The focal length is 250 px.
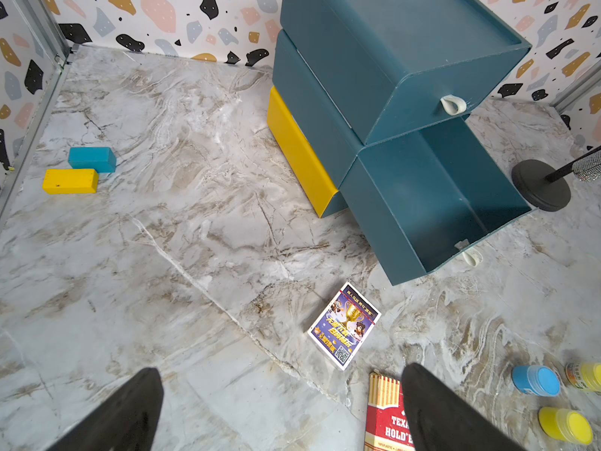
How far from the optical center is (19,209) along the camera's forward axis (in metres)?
0.30

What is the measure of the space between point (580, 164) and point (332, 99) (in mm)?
489

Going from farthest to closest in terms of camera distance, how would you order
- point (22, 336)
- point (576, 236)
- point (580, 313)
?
point (576, 236), point (580, 313), point (22, 336)

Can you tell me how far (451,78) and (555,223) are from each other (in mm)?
463

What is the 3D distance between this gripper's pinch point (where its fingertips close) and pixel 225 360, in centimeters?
23.4

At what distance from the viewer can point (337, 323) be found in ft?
1.06

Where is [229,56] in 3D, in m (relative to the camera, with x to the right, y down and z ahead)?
(-0.149, -0.326, 0.521)

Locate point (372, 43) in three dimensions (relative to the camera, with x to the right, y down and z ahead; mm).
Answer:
(61, -145, 225)

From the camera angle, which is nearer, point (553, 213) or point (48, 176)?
point (48, 176)

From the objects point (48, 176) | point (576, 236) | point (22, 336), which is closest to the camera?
point (22, 336)

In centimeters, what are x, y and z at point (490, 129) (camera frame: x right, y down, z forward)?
(42.7, -20.3, 61.1)

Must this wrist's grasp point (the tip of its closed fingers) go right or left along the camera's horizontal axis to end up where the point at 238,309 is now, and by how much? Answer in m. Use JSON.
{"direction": "left", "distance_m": 0.074}

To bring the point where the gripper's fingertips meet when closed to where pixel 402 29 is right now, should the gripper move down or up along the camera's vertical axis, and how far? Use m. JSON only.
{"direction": "up", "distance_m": 0.218}

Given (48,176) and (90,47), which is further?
(90,47)

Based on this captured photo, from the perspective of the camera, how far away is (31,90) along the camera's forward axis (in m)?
0.41

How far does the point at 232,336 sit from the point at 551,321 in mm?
493

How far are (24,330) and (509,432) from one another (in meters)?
0.60

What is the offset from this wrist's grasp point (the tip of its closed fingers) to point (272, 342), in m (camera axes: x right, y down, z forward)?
(-0.029, 0.085, 0.217)

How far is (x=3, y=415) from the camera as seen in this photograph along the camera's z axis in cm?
22.2

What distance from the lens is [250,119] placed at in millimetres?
459

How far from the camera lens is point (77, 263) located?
0.29 meters

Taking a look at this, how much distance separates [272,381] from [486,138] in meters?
0.64

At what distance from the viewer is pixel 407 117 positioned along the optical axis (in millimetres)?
265

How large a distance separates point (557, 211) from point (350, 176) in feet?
1.66

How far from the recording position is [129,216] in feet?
1.09

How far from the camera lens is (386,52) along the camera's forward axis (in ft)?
0.72

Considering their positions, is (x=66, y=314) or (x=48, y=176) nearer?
(x=66, y=314)
